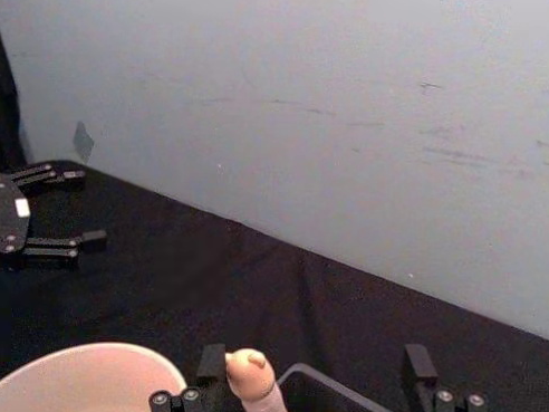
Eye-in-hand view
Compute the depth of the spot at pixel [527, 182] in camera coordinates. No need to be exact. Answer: Approx. 38 cm.
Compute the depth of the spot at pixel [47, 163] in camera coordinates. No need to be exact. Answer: Approx. 82 cm.
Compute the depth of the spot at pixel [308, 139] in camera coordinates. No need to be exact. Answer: Approx. 51 cm.
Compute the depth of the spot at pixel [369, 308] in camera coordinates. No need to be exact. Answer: Approx. 45 cm.
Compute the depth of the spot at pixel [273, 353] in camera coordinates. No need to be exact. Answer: Approx. 39 cm.
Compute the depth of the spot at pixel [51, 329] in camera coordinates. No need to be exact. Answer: Approx. 42 cm.
